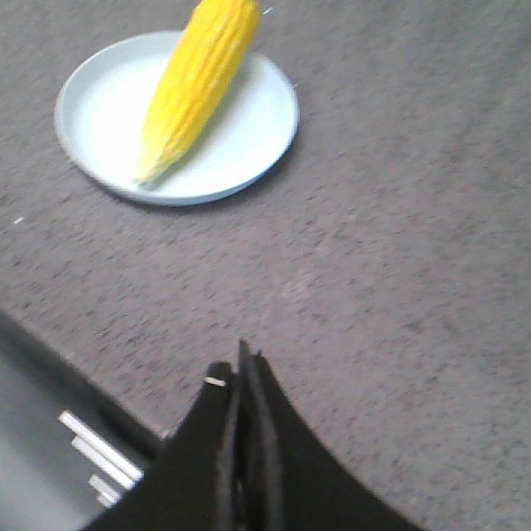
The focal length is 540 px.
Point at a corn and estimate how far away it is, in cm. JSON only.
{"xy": [218, 35], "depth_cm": 42.3}
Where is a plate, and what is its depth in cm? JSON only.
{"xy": [103, 100], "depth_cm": 45.2}
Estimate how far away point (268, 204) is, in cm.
40.6
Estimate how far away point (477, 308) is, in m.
0.365
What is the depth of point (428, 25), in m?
0.555
